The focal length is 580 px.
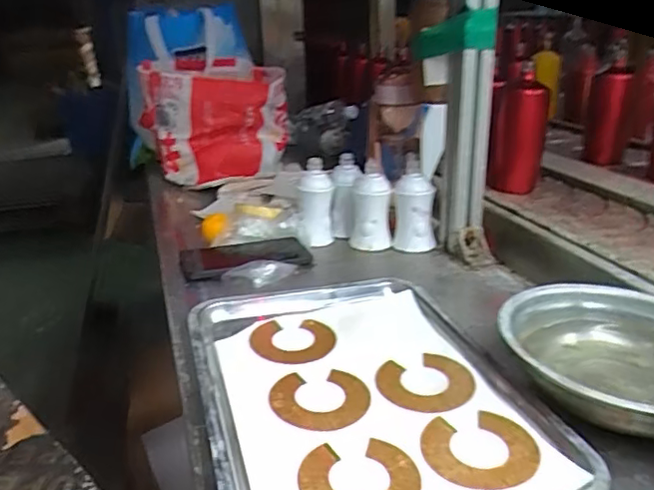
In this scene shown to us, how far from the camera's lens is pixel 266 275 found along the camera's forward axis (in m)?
0.700

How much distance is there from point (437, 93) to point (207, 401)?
51.4 centimetres

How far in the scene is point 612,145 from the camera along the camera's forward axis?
3.880 ft

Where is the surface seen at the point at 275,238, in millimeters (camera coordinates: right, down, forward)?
(-73, -10, 806)

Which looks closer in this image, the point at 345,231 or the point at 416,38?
the point at 416,38

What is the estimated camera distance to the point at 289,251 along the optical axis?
30.98 inches

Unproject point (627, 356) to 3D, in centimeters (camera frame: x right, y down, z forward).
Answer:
(27.5, 10.2, 52.8)

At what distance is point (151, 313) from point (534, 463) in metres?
1.624

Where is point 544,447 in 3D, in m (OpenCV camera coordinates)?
(0.160, 0.149, 0.425)

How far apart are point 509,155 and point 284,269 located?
476 mm

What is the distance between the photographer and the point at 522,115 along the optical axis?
0.943 m

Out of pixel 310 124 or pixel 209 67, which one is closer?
pixel 209 67

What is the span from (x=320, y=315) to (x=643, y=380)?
31.0cm

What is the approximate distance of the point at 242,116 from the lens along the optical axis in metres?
1.084

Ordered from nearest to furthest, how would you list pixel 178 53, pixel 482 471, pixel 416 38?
pixel 482 471
pixel 416 38
pixel 178 53

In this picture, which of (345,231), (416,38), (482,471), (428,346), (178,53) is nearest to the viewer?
(482,471)

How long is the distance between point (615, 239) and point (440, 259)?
0.779ft

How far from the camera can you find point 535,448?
1.398 feet

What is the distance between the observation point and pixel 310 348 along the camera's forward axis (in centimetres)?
55.7

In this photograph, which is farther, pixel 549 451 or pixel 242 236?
pixel 242 236

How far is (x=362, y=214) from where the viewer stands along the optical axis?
0.821 meters

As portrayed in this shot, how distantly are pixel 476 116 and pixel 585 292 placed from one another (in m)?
0.272

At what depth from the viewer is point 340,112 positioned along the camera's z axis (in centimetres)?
136.5
